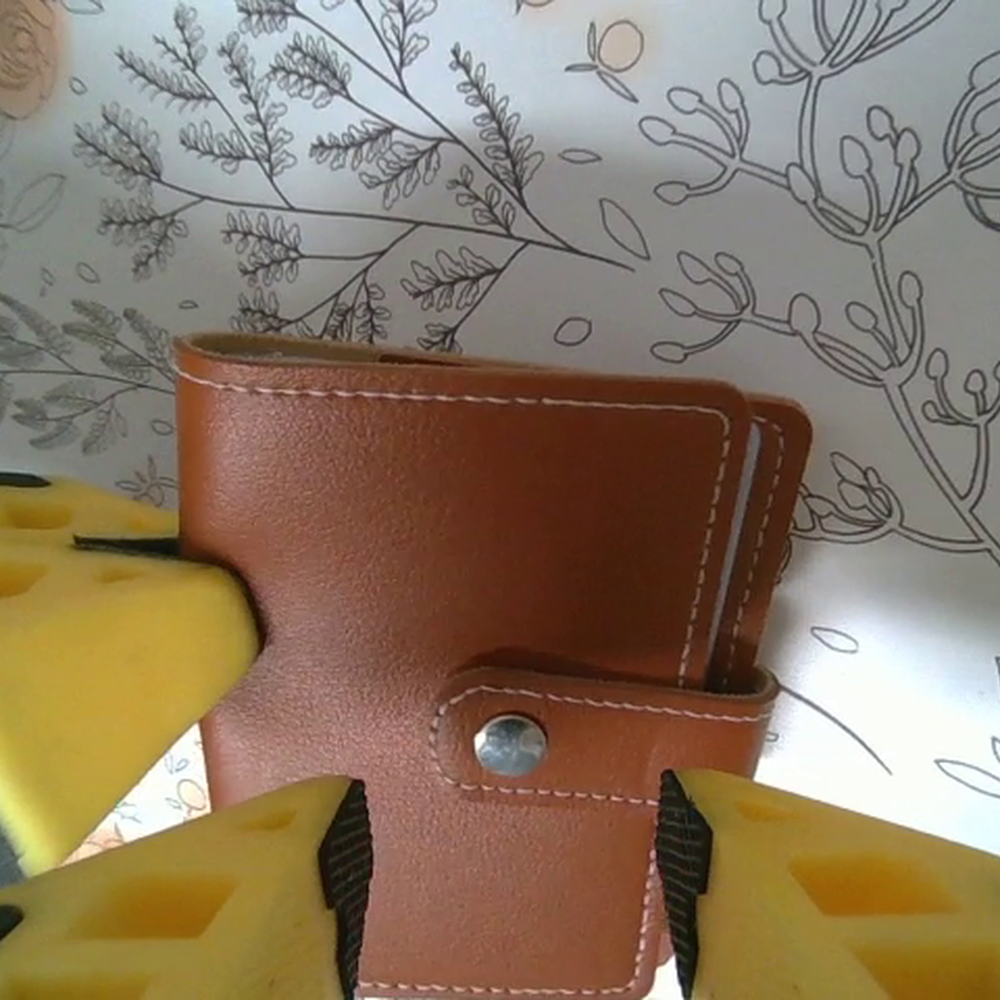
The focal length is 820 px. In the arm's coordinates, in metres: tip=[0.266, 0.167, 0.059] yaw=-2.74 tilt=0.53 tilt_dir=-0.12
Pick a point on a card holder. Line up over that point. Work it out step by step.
Card holder: pixel (478, 546)
Where the gripper would land: (579, 734)
Gap right in the image ≈ -0.012 m
Gap up in the image ≈ 0.027 m
Image right, in the arm's axes = (cos(yaw), sin(yaw)) = (cos(-2.74), sin(-2.74)) = (-0.920, -0.391)
Image up, in the arm's axes = (-sin(yaw), cos(yaw)) = (0.391, -0.920)
Move = gap right · image right + gap up · image up = -0.012 · (-0.920, -0.391) + 0.027 · (0.391, -0.920) = (0.022, -0.020) m
Goal = tip + move = (0.266, 0.167) + (0.022, -0.020) = (0.288, 0.147) m
Length of the move = √(0.022² + (-0.020)²) = 0.030 m
Lined up before the move (within 0.02 m)? 0.030 ≥ 0.02, so no
